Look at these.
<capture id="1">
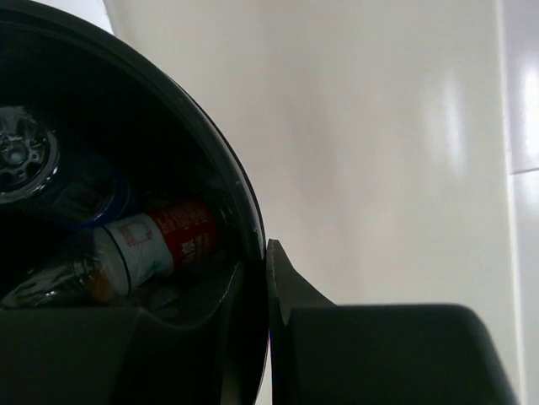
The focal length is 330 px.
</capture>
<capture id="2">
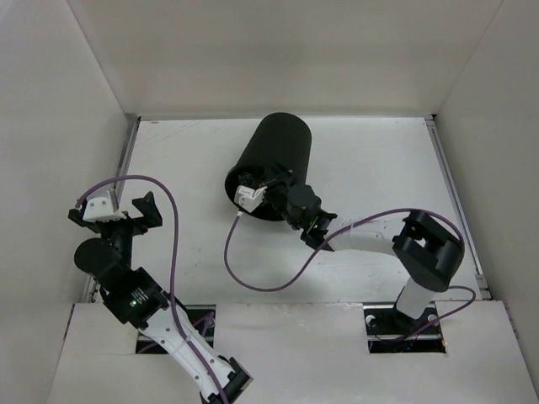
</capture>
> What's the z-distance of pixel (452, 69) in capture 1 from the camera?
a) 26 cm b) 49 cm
b)
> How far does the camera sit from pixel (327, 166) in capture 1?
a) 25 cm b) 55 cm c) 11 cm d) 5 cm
b)
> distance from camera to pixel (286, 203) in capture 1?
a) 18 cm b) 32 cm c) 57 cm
c)
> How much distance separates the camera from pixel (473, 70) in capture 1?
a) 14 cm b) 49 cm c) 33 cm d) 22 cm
b)
